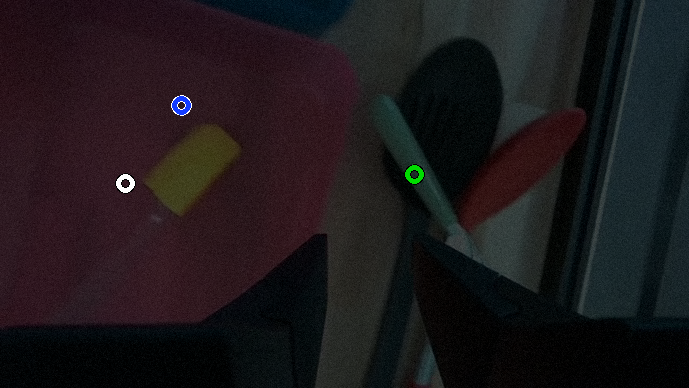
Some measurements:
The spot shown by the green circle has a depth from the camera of 22cm.
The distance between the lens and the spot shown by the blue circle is 22cm.
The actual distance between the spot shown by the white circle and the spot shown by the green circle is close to 18cm.
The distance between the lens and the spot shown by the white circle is 22cm.
